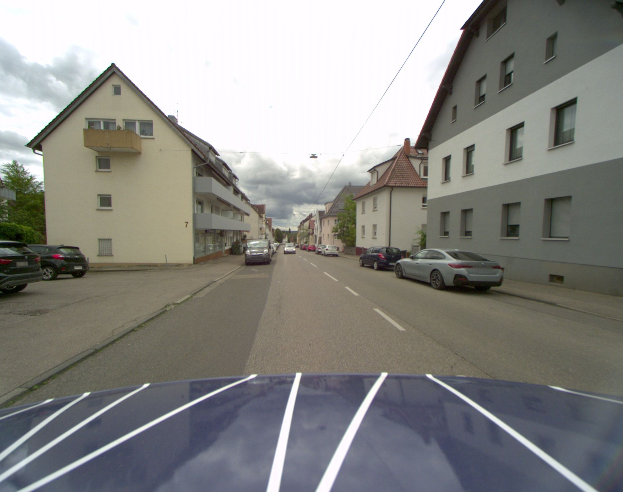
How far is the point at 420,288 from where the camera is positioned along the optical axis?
10063 mm

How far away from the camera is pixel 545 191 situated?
9788 millimetres

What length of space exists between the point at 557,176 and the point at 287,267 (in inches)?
520

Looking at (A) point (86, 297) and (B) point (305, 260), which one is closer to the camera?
(A) point (86, 297)

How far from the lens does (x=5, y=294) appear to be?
696 centimetres

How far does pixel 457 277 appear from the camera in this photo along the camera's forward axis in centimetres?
817

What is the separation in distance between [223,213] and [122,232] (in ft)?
35.9

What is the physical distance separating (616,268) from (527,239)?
283cm

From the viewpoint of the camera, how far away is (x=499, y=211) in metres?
11.7

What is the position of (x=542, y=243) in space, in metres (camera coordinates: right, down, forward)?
(8.54, -0.08, 9.90)

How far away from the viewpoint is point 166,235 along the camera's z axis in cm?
1801

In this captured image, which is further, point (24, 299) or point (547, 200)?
point (547, 200)

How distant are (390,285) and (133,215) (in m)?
18.0

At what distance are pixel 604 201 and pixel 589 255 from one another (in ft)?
5.46

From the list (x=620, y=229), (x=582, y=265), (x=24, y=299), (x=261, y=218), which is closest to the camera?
(x=24, y=299)

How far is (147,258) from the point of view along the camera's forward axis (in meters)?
18.6

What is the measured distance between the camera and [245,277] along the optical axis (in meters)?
12.9

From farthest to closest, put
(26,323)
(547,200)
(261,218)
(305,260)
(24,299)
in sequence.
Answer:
(261,218) → (305,260) → (547,200) → (24,299) → (26,323)

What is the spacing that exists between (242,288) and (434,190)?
1356 cm

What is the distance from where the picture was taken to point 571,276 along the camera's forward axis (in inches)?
352

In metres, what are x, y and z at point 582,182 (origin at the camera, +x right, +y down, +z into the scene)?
(8.69, -2.04, 8.65)

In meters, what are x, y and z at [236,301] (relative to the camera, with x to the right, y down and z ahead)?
(-2.25, 1.65, 7.44)

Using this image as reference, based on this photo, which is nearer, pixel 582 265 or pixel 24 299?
pixel 24 299
